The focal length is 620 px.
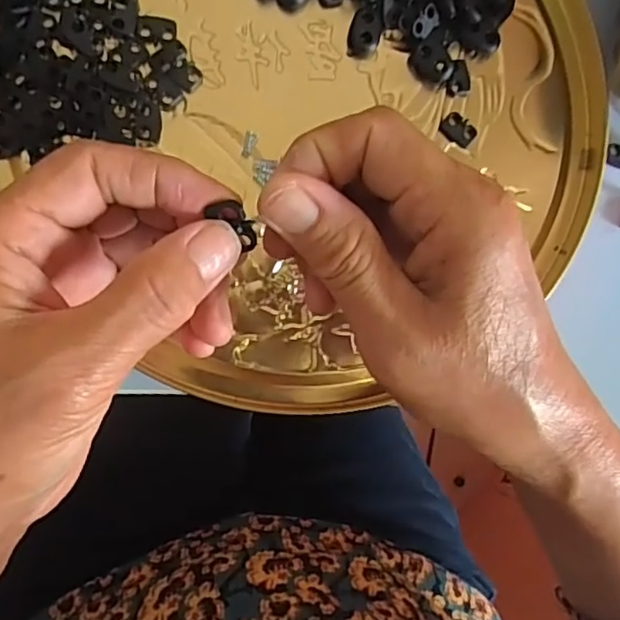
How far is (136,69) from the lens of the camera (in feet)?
0.94

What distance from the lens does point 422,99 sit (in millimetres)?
310

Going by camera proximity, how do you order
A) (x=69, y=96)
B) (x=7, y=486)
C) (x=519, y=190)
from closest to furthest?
(x=7, y=486)
(x=69, y=96)
(x=519, y=190)

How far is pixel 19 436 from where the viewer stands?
0.530 ft

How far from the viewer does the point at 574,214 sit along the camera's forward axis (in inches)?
12.48

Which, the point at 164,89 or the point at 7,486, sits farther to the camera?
the point at 164,89

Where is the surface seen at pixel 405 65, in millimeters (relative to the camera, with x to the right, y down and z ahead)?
(48, -123, 311)

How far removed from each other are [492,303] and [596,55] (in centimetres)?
21.5

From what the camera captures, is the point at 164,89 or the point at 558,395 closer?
the point at 558,395

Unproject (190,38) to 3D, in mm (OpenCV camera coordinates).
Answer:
(-57, -129, 294)

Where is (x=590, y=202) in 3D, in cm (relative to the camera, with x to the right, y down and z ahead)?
(14.3, -5.5, 31.4)

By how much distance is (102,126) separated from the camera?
0.925 feet

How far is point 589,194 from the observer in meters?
0.32

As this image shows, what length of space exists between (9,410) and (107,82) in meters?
0.18

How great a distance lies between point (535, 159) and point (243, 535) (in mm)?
256

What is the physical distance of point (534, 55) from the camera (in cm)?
32.3

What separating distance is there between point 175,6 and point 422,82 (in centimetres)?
12.6

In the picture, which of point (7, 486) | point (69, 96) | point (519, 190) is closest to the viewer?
point (7, 486)

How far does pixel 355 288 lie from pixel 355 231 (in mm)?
17

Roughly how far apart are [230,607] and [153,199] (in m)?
0.21

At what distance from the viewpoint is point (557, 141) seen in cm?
32.0

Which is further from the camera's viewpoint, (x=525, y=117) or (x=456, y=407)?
(x=525, y=117)

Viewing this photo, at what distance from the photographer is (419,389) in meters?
0.18
